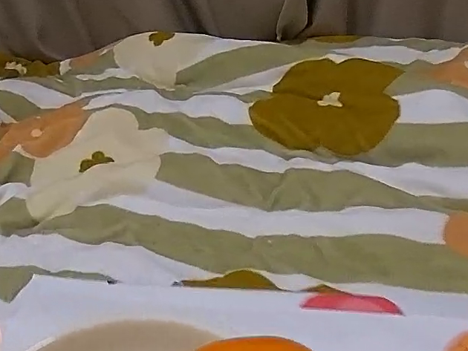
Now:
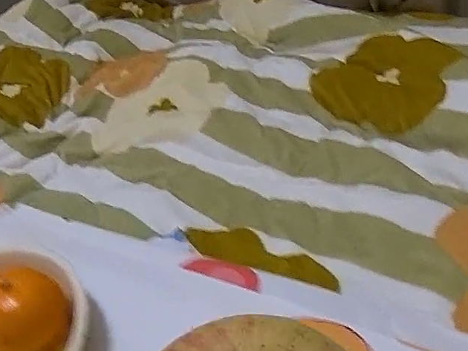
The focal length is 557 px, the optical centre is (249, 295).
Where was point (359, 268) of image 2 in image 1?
[388, 286]
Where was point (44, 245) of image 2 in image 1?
[108, 313]
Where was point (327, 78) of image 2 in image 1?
[267, 109]
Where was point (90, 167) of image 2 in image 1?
[33, 235]
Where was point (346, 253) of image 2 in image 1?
[366, 275]
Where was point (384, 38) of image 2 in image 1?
[310, 64]
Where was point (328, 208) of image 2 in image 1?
[325, 235]
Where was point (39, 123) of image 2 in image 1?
out of view
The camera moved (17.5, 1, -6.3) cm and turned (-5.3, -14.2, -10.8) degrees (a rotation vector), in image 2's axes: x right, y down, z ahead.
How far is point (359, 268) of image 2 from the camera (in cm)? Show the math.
In image 1: (388, 286)
Lens distortion: small
Without the rotation = (388, 286) rotated by (5.3, 14.2, 10.8) degrees = (552, 274)
Parallax in x = 552 − 359 = 193 px
Pixels from centre = 552 − 249 = 303 px
Depth = (focal length × move right − pixels from centre × move ahead) ÷ parallax = (557 × 17.5 − 303 × (-6.3)) ÷ 193 = (9747.5 − (-1908.9)) ÷ 193 = 11656.4 ÷ 193 = 60.4 cm
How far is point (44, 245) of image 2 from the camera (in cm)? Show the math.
In image 1: (108, 313)
Lens distortion: too large to triangulate
Depth ≈ 45.1 cm
